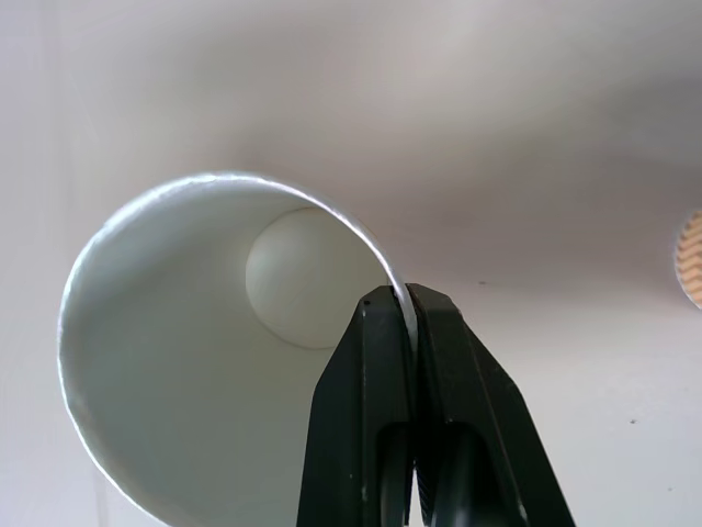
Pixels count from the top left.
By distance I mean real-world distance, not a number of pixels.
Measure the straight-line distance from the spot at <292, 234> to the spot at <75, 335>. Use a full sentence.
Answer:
As the crow flies, the spot at <292, 234> to the spot at <75, 335> is 89 mm.
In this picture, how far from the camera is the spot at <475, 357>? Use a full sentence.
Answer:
By my estimate, the spot at <475, 357> is 68 mm from the camera.
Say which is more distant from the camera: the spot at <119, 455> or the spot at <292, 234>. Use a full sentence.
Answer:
Checking the spot at <119, 455> against the spot at <292, 234>, the farther from the camera turns out to be the spot at <292, 234>.
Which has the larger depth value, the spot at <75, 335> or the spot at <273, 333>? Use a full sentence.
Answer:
Between the spot at <75, 335> and the spot at <273, 333>, the more distant from the lens is the spot at <273, 333>.
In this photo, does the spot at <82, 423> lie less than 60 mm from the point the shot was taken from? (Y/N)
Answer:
N
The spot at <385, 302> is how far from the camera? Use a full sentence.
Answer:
In this image, the depth of the spot at <385, 302> is roughly 80 mm.
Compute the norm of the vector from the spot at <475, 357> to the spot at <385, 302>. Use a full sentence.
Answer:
The distance separating the spot at <475, 357> and the spot at <385, 302> is roughly 20 mm.
